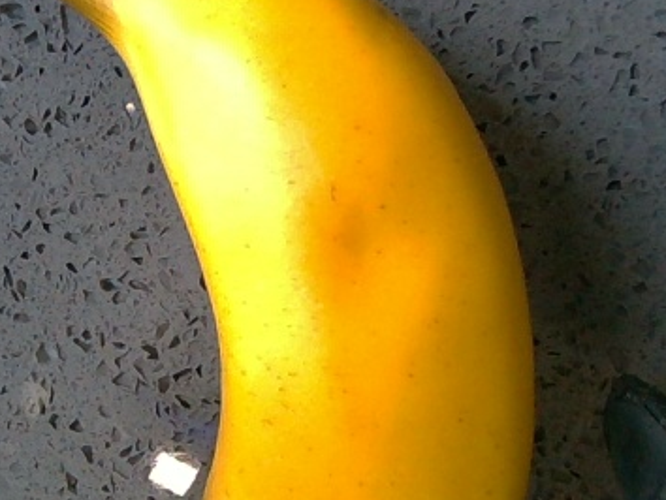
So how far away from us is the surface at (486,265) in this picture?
Around 8.3 centimeters

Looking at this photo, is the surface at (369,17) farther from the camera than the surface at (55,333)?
Nope

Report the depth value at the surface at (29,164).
Around 11.3 centimeters

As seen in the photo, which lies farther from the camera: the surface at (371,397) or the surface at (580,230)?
The surface at (580,230)

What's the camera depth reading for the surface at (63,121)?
Around 11.2 centimeters

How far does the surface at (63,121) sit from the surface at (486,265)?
Around 6.9 centimeters

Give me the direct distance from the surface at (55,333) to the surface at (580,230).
Around 8.4 centimeters

